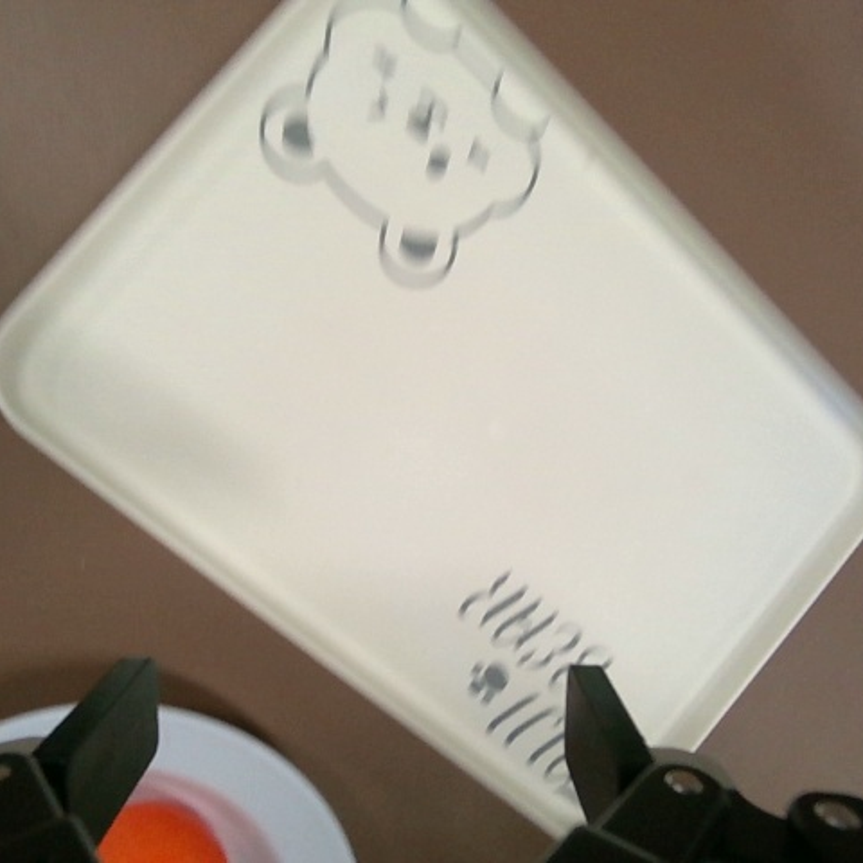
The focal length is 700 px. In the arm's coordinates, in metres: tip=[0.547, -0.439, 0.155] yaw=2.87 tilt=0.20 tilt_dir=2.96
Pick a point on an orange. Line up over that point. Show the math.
Orange: pixel (159, 838)
Where the gripper would land: (317, 555)
Gap right in the image ≈ -0.073 m
Gap up in the image ≈ -0.120 m
Image right, in the arm's axes = (cos(yaw), sin(yaw)) = (cos(2.87), sin(2.87)) = (-0.963, 0.268)
Image up, in the arm's axes = (-sin(yaw), cos(yaw)) = (-0.268, -0.963)
Move = gap right × image right + gap up × image up = -0.073 × (-0.963, 0.268) + (-0.120) × (-0.268, -0.963) = (0.102, 0.096) m
Target = tip + move = (0.547, -0.439) + (0.102, 0.096) = (0.649, -0.343) m
Length of the move = √(0.102² + 0.096²) = 0.140 m
Lined up already (within 0.02 m)? 0.140 ≥ 0.02, so no
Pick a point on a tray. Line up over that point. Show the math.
Tray: pixel (437, 412)
Where the gripper would land: (317, 555)
Gap right in the image ≈ 0.056 m
Gap up in the image ≈ 0.062 m
Image right, in the arm's axes = (cos(yaw), sin(yaw)) = (cos(2.87), sin(2.87)) = (-0.963, 0.268)
Image up, in the arm's axes = (-sin(yaw), cos(yaw)) = (-0.268, -0.963)
Move = gap right × image right + gap up × image up = 0.056 × (-0.963, 0.268) + 0.062 × (-0.268, -0.963) = (-0.071, -0.045) m
Target = tip + move = (0.547, -0.439) + (-0.071, -0.045) = (0.476, -0.484) m
Length of the move = √((-0.071)² + (-0.045)²) = 0.084 m
Lined up already (within 0.02 m)? 0.084 ≥ 0.02, so no
